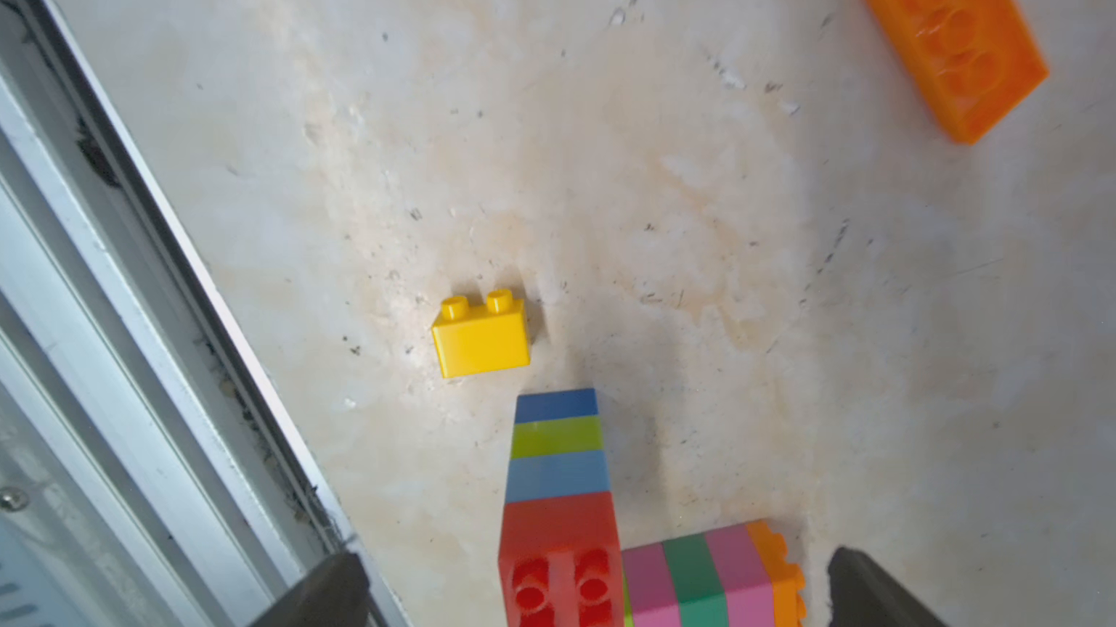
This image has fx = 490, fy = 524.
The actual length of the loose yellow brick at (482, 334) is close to 1.3in.
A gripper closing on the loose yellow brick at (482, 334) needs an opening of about 0.9in.
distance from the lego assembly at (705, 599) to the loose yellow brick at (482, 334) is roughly 5.2in
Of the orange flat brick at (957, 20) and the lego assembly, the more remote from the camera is the lego assembly.
